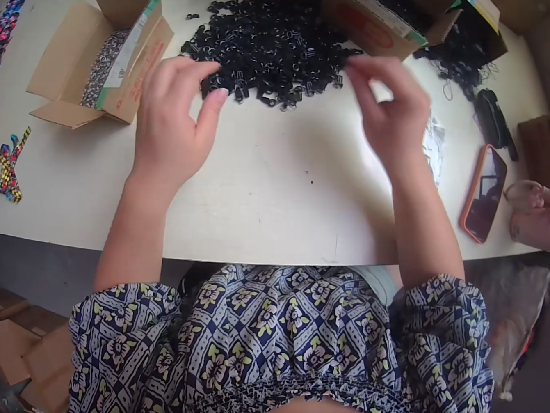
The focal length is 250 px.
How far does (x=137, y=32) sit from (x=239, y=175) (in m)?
0.236

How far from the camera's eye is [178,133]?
0.188 meters

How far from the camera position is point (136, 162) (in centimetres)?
20.9

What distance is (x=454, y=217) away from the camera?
1.090 ft

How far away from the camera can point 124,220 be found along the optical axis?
22.5 centimetres

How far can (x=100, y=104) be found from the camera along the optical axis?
219 millimetres

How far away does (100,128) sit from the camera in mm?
322

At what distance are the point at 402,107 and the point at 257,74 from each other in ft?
0.666

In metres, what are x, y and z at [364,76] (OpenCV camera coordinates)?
(0.084, -0.117, 0.198)

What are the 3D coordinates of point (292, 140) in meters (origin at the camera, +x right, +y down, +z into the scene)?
(0.025, -0.088, 0.329)

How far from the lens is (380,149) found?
22.2 centimetres

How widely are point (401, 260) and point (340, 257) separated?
0.088 metres

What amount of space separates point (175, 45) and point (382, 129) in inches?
12.87

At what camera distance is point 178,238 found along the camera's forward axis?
328mm

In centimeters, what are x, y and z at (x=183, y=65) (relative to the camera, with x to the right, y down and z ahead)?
(-7.5, -12.3, 18.4)

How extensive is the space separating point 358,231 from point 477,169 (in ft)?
0.853

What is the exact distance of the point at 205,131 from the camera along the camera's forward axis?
0.212m
